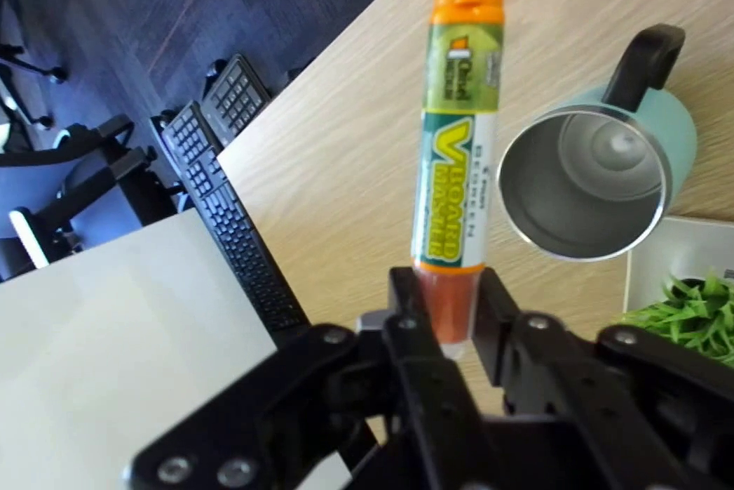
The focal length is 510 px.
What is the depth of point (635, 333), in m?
0.120
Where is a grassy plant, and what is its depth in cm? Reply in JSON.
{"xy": [732, 322], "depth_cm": 29.9}
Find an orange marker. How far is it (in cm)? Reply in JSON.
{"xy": [460, 102], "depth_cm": 13.8}
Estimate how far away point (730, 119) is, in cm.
31.8
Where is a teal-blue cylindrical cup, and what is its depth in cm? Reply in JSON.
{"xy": [597, 161], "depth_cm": 37.7}
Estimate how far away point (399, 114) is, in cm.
47.0
